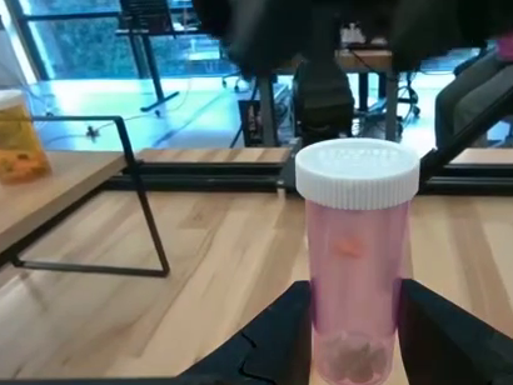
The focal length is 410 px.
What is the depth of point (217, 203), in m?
0.606
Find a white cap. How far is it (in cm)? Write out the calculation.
Position in the image: (357, 175)
Edge pixels: (295, 174), (418, 174)
Apparent size = 418 - 295 = 123 px
Real size ≈ 2.6 cm
Depth = focal length · real size / apparent size = 410 · 2.6 / 123 = 8.7 cm
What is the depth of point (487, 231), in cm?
50.6
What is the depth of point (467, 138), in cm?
53.9
